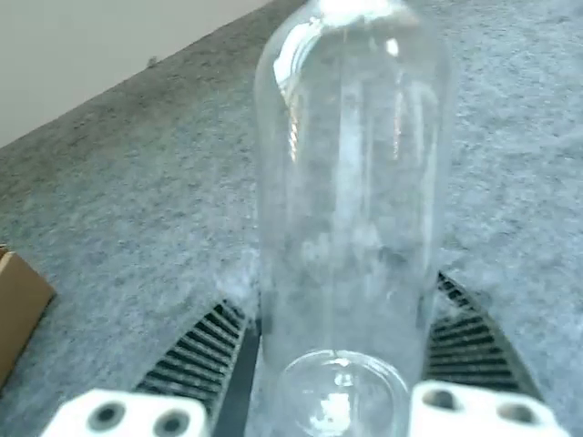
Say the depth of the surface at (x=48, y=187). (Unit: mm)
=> 334 millimeters.
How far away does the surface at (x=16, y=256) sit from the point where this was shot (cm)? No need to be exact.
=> 23 centimeters.
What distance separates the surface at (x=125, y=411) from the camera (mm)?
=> 76 millimeters.
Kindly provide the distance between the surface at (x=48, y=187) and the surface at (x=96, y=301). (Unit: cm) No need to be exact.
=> 14 centimeters.
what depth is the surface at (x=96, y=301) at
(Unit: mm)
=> 245 millimeters.
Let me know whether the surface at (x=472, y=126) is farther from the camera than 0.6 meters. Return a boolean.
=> False
